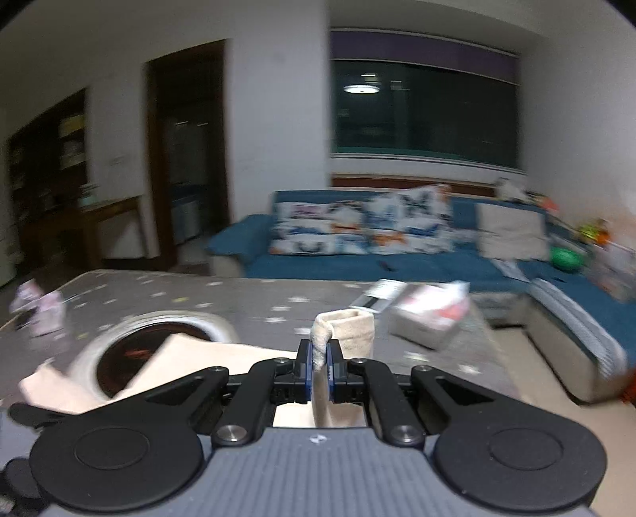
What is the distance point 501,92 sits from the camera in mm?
2230

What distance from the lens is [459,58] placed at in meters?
2.146

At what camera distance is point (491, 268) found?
163.9 cm

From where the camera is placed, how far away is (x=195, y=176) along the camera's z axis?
3.863m

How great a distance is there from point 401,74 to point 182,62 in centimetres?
208.5

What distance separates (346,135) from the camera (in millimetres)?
2650

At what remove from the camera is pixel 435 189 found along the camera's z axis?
191.9cm

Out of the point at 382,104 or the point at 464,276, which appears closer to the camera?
the point at 464,276

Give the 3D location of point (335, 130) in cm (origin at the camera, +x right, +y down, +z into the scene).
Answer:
(17.1, -141.1, 264.1)

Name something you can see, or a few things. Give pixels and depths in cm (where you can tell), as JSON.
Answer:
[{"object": "blue sofa", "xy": [398, 263], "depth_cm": 172.3}, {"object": "dark window", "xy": [421, 115]}, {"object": "garment sleeve", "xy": [346, 330]}, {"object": "green ball", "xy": [567, 259], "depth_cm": 145.2}]

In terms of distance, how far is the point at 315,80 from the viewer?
1.901m

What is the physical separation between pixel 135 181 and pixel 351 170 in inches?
79.33

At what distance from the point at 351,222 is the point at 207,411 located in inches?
78.49

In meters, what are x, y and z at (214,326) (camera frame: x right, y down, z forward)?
(-0.195, 0.097, 0.530)

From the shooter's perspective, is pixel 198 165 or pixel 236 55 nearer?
pixel 236 55

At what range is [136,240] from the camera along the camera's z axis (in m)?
2.497

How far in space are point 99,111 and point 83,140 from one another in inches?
20.08

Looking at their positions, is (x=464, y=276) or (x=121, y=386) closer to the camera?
(x=121, y=386)
